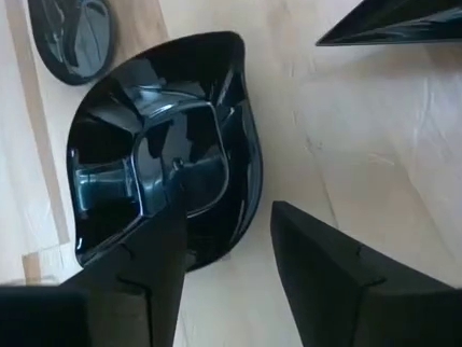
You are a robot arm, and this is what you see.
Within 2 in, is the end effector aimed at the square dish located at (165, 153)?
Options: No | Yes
Yes
